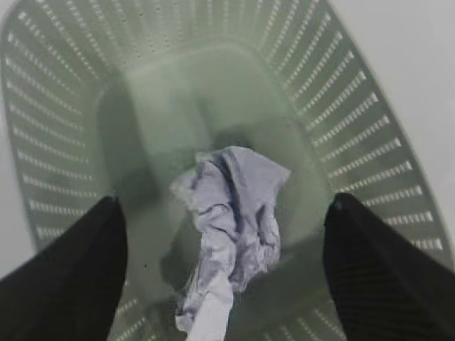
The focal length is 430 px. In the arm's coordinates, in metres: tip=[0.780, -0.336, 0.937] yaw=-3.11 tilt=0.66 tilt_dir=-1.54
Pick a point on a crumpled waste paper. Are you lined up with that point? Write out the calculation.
Crumpled waste paper: pixel (231, 230)
Spot straight below the gripper: (221, 211)
Error right in the image ≈ 0.005 m
Error up in the image ≈ -0.009 m
Image right, in the arm's axes = (cos(yaw), sin(yaw)) = (cos(-3.11), sin(-3.11)) = (-1.000, -0.032)
Image up, in the arm's axes = (-sin(yaw), cos(yaw)) = (0.032, -1.000)
Move = error right × image right + error up × image up = 0.005 × (-1.000, -0.032) + (-0.009) × (0.032, -1.000) = (-0.005, 0.009) m
New position = tip + move = (0.780, -0.336) + (-0.005, 0.009) = (0.775, -0.327) m
Length of the move = √((-0.005)² + 0.009²) = 0.010 m
Lined up (within 0.02 m)? 0.010 < 0.02, so yes
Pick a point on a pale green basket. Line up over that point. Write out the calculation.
Pale green basket: pixel (32, 53)
Spot straight below the gripper: (221, 211)
Error right in the image ≈ -0.093 m
Error up in the image ≈ 0.077 m
Image right, in the arm's axes = (cos(yaw), sin(yaw)) = (cos(-3.11), sin(-3.11)) = (-1.000, -0.032)
Image up, in the arm's axes = (-sin(yaw), cos(yaw)) = (0.032, -1.000)
Move = error right × image right + error up × image up = -0.093 × (-1.000, -0.032) + 0.077 × (0.032, -1.000) = (0.095, -0.074) m
New position = tip + move = (0.780, -0.336) + (0.095, -0.074) = (0.875, -0.410) m
Length of the move = √(0.095² + (-0.074)²) = 0.120 m
Lined up before moving (within 0.02 m)? 0.120 ≥ 0.02, so no
